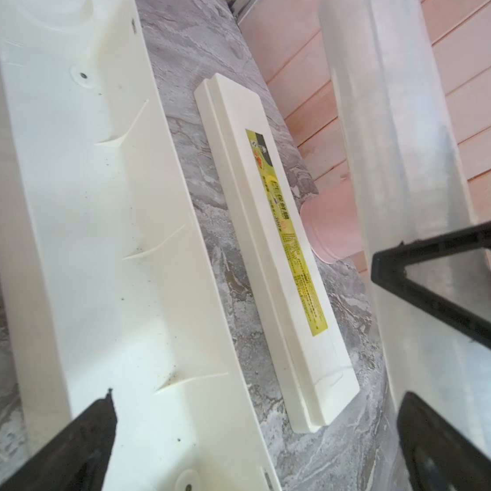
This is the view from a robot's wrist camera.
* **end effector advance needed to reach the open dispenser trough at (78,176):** 13.4 centimeters
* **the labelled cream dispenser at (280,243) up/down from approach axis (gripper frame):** Down 4.4 centimeters
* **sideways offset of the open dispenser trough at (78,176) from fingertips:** Left 11.9 centimeters
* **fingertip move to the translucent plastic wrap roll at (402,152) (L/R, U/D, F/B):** Right 8.3 centimeters, up 5.4 centimeters and forward 10.7 centimeters
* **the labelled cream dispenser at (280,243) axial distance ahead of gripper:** 19.1 centimeters
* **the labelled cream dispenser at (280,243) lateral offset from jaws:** Right 2.4 centimeters
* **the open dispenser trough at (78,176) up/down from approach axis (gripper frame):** Up 3.4 centimeters
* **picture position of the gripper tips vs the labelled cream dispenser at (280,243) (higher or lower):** Lower
